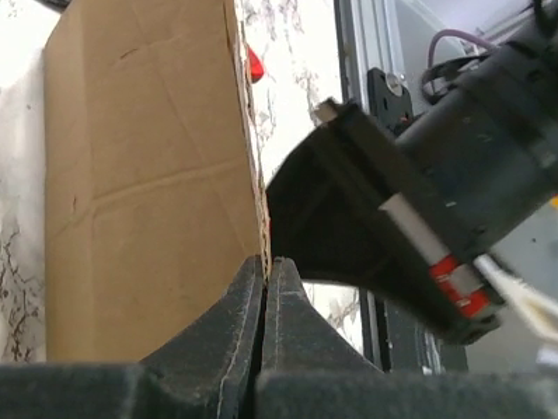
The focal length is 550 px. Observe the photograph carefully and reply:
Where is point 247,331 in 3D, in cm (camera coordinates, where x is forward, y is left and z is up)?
(9.3, 0.5, -2.0)

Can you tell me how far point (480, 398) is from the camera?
32 mm

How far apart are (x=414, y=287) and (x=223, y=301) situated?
0.105 metres

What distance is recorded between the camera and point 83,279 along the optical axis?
23.1 cm

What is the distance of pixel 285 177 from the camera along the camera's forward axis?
23.2 centimetres

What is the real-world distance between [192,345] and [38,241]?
221 millimetres

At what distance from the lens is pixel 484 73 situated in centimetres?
19.6

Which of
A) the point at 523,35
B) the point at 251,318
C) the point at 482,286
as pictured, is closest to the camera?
the point at 251,318

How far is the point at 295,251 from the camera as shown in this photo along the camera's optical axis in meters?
0.228

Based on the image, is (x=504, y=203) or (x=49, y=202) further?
(x=49, y=202)

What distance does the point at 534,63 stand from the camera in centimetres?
18.4

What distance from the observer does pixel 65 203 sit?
0.847 feet

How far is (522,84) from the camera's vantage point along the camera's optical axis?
18.5cm

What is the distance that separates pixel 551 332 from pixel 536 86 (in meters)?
0.082

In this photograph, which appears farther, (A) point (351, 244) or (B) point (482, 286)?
(A) point (351, 244)

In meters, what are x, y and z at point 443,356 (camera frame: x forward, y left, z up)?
(0.506, -0.153, -0.136)

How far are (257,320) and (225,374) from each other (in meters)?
0.028
